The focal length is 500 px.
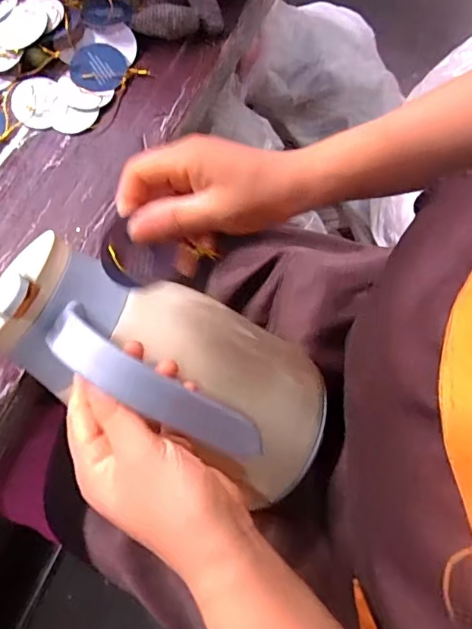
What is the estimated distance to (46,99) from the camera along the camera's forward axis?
17.12 inches

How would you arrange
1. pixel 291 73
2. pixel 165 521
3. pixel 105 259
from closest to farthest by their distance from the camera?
1. pixel 165 521
2. pixel 105 259
3. pixel 291 73

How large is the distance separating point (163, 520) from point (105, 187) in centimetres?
28.1

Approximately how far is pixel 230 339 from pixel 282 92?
434mm

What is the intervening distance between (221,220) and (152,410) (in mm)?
118

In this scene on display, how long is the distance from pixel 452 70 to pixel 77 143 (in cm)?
45.9

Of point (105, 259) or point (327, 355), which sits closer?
point (105, 259)

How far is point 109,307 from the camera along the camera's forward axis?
323mm

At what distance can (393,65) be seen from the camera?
1205 millimetres

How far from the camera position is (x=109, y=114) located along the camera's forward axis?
0.44 meters

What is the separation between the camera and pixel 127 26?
1.462 feet

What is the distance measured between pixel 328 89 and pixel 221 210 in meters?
0.44

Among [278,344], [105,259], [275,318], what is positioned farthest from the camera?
[275,318]

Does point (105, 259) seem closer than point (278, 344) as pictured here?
Yes

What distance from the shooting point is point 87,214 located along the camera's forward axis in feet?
1.38

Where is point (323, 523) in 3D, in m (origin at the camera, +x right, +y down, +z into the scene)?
(0.071, 0.168, 0.436)

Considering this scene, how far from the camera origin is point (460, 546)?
0.21 meters

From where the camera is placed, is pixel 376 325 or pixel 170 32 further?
pixel 170 32

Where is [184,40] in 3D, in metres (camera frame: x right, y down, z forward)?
(-0.052, -0.271, 0.460)

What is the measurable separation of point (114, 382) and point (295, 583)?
0.14 meters

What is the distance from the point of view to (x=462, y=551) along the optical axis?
20.5 centimetres

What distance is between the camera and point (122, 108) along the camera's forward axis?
0.44 m

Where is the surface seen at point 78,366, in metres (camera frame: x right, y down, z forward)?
(-0.085, 0.026, 0.271)
